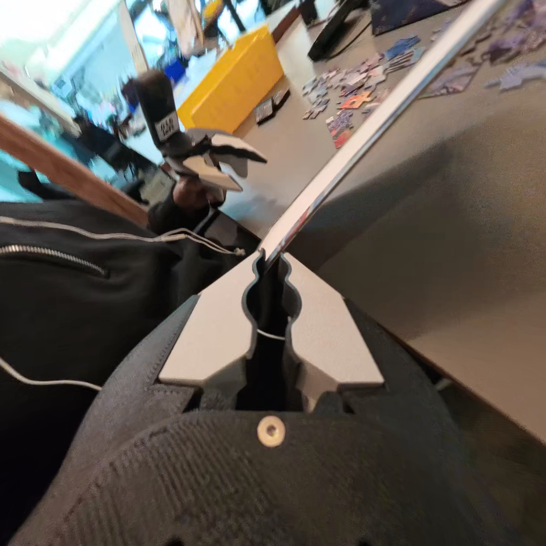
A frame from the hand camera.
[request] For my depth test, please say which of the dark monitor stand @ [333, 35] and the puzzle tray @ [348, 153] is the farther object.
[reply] the dark monitor stand
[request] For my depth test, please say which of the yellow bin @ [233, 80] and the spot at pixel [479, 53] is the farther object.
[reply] the yellow bin @ [233, 80]
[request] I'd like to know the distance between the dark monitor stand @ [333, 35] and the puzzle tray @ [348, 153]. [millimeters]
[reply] 654 mm
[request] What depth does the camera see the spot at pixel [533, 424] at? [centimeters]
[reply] 13.6 cm
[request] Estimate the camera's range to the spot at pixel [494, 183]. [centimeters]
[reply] 20.6 cm
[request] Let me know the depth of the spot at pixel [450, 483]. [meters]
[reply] 0.043 m
